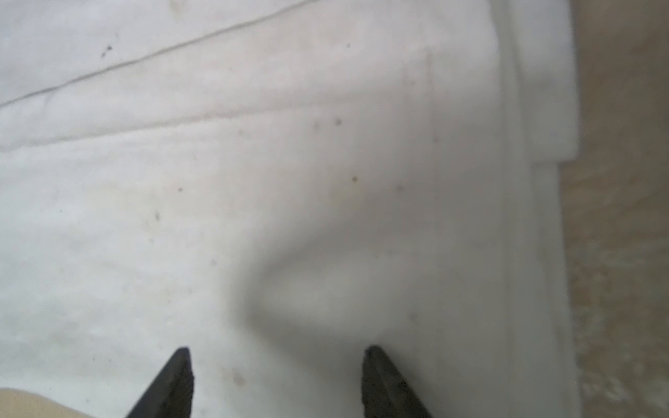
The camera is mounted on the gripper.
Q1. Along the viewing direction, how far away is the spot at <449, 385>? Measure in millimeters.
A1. 98 mm.

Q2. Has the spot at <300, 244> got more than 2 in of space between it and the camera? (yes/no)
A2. Yes.

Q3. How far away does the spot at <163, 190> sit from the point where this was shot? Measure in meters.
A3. 0.115 m.

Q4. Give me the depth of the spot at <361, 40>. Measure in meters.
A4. 0.096 m.

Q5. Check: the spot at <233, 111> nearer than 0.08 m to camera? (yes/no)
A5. No.

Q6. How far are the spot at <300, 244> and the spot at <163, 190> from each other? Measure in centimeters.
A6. 5.3 cm.

